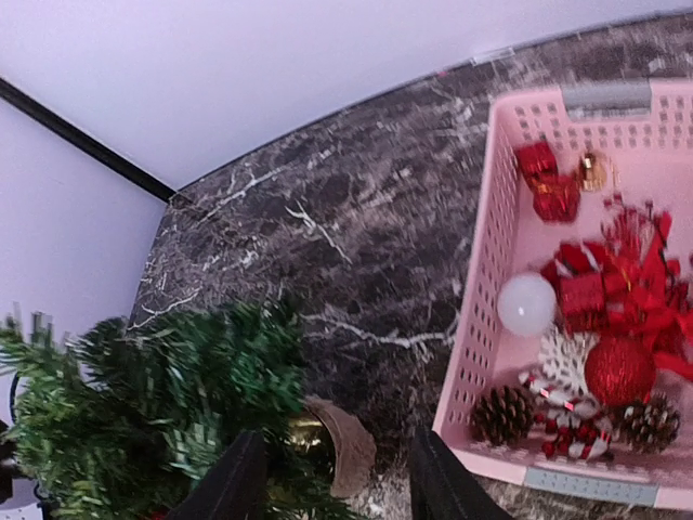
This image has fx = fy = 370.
Depth estimate for the spot at (53, 309), please. Use millimetres. -> About 630 millimeters
quick check: the spot at (113, 176) or the spot at (603, 80) closer to cam? -> The spot at (603, 80)
Using depth, how far is the spot at (627, 393) from the spot at (53, 309) (millimetres)? -> About 914 millimeters
I want to know how far the spot at (108, 251) is from the camera. Use millimetres. -> About 764 millimeters
Work out how far the spot at (374, 203) is from the camera's viewpoint. Use millimetres. -> About 439 millimeters
What's the camera depth reading for the spot at (627, 393) (millimetres)? -> About 178 millimeters
What's the distance to the spot at (651, 355) from the camera position (millimetres)? -> About 184 millimeters
